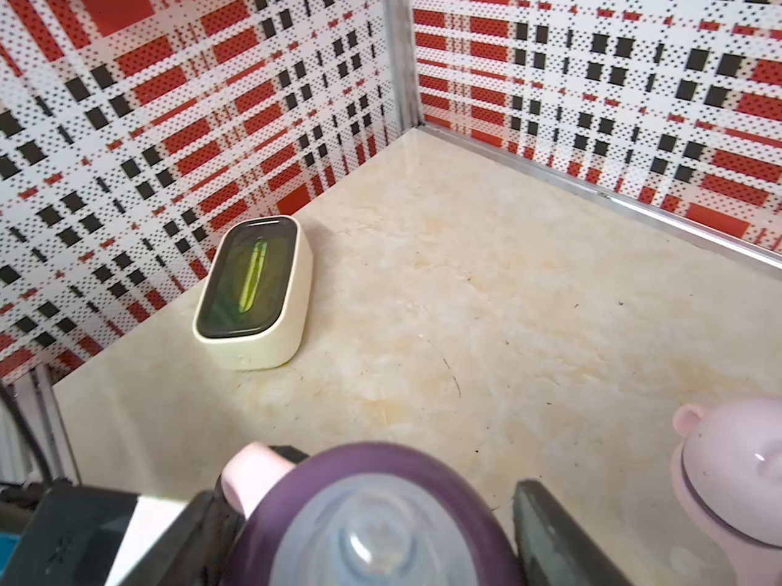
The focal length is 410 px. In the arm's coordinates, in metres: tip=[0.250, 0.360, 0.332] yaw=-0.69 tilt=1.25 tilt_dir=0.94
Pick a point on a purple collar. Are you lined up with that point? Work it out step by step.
Purple collar: at (256, 538)
Going straight down, the gripper lands at: (366, 523)
Gap right in the picture ≈ -0.018 m
Gap up in the picture ≈ -0.008 m
Picture right, in the arm's axes = (cos(yaw), sin(yaw)) = (cos(-0.69), sin(-0.69)) = (0.771, -0.637)
Picture up, in the arm's axes = (-sin(yaw), cos(yaw)) = (0.637, 0.771)
Move = gap right × picture right + gap up × picture up = -0.018 × (0.771, -0.637) + (-0.008) × (0.637, 0.771) = (-0.019, 0.005) m
Target = tip + move = (0.250, 0.360) + (-0.019, 0.005) = (0.231, 0.365) m
Distance to move = √((-0.019)² + 0.005²) = 0.01965 m
Lined up (within 0.02 m)? 0.01965 < 0.02, so yes
